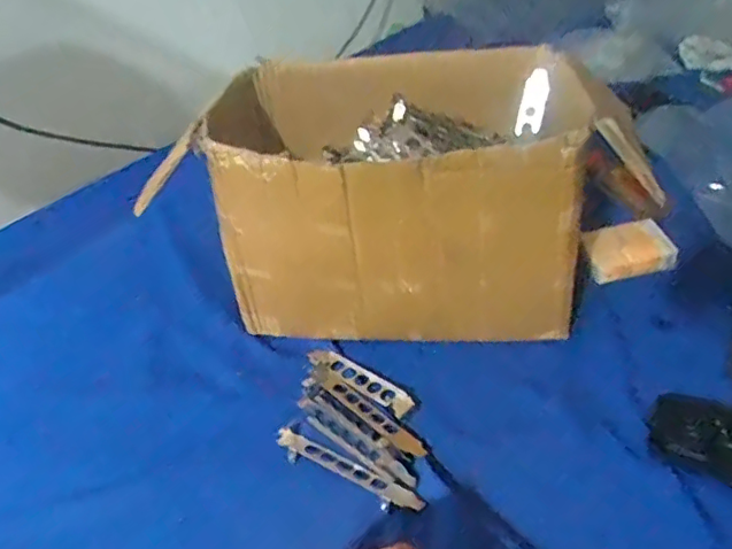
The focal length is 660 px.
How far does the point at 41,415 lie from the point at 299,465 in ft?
0.781

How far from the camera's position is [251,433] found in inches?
20.72

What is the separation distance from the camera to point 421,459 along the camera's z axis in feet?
1.572

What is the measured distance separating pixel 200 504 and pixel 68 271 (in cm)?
40.0

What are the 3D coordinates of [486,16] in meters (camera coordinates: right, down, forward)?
(0.241, -0.516, 1.319)

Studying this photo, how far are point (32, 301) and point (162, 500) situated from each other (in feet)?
1.162

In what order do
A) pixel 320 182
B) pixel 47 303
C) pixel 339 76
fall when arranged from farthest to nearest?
pixel 47 303 → pixel 339 76 → pixel 320 182

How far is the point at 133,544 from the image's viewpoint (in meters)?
0.470

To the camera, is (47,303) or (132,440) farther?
(47,303)

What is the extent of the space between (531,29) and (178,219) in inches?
29.28

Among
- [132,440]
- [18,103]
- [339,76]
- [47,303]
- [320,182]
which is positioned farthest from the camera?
[18,103]

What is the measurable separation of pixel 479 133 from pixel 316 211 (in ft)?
0.711

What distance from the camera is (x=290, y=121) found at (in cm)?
66.6

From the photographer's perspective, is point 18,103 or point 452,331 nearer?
point 452,331

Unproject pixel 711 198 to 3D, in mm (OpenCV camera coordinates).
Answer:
(359, -79, 682)

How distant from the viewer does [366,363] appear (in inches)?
22.39

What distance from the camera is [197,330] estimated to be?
628 mm

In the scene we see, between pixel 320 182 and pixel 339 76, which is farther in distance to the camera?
pixel 339 76

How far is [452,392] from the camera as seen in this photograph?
529mm

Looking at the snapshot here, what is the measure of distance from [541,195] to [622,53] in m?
0.578

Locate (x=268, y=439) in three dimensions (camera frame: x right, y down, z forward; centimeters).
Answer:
(-7.6, 12.9, 51.7)

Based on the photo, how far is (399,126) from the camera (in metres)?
0.560

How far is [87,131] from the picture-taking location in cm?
101.3
